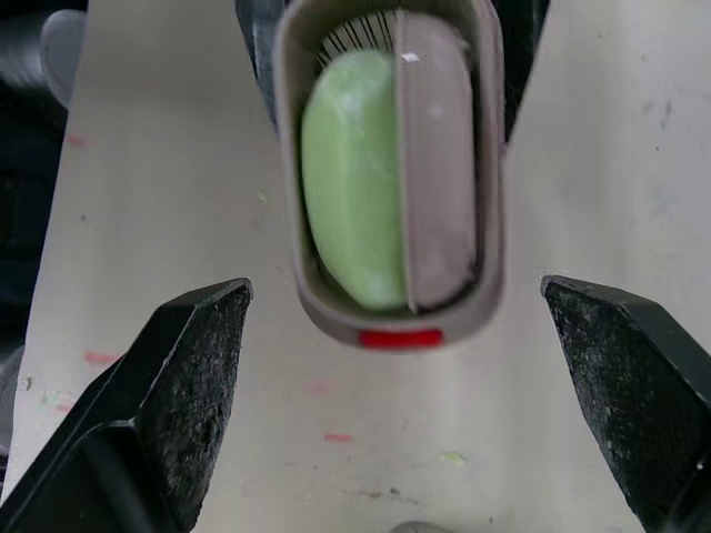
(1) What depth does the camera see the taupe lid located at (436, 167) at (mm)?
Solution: Approx. 71 millimeters
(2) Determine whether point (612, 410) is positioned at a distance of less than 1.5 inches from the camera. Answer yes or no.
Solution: No
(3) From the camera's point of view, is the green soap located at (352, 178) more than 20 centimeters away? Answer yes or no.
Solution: No
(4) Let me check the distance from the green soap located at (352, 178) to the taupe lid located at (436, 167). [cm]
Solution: Approx. 1.4 centimeters
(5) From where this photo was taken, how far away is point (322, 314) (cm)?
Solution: Approx. 7.9 centimeters
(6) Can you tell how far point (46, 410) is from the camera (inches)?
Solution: Approx. 7.2 inches
